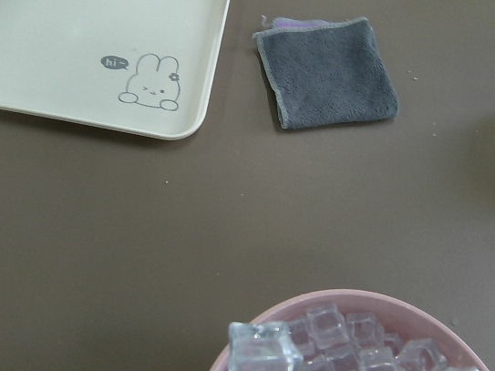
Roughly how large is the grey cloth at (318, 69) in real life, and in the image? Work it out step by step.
Real size ≈ 12.7 cm
Opposite edges: (267, 75), (382, 63)
Size in pixels = √((382 - 267)² + (75 - 63)²) = 116 px
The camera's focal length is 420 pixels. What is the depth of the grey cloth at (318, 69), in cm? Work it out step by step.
Depth = focal length · real size / size in pixels = 420 · 12.7 / 116 = 46.0 cm
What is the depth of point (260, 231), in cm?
39.8
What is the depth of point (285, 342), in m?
0.16
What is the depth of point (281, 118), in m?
0.44
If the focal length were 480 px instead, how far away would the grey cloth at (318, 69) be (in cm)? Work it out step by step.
Depth = focal length · real size / size in pixels = 480 · 12.7 / 116 = 52.6 cm
